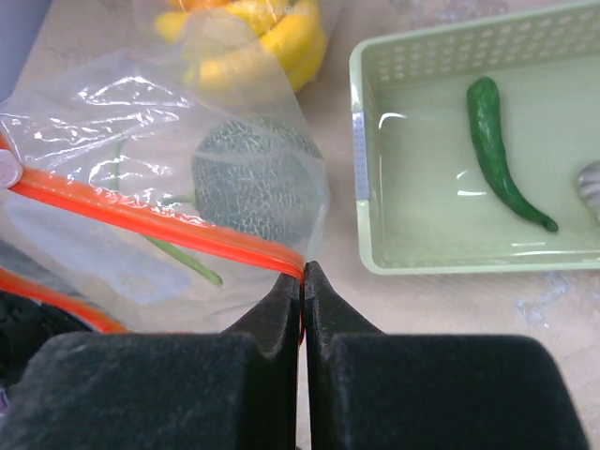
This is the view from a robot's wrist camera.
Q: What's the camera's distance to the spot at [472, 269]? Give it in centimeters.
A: 29.5 cm
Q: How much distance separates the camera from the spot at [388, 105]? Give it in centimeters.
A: 40.1 cm
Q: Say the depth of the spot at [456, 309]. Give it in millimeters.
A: 371 mm
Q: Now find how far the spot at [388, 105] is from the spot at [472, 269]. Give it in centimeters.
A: 20.3 cm
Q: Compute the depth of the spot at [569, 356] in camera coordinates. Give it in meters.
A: 0.342 m
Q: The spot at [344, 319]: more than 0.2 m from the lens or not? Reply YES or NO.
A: NO
